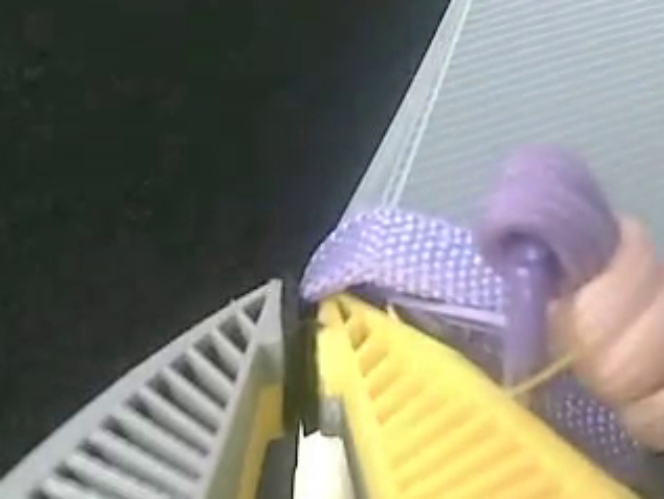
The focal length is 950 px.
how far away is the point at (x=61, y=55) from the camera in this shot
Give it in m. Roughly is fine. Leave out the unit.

0.28

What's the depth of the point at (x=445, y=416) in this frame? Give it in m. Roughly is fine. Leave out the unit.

0.10

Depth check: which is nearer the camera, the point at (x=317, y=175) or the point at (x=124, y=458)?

point at (x=124, y=458)

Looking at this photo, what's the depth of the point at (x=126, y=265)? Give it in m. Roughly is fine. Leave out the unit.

0.24

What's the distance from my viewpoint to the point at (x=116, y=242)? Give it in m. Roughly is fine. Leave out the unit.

0.25

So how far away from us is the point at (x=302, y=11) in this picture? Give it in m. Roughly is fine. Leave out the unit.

0.27

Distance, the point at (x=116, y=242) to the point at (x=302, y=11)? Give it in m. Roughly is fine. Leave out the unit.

0.08

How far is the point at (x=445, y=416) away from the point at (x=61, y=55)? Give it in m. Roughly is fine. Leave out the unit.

0.21

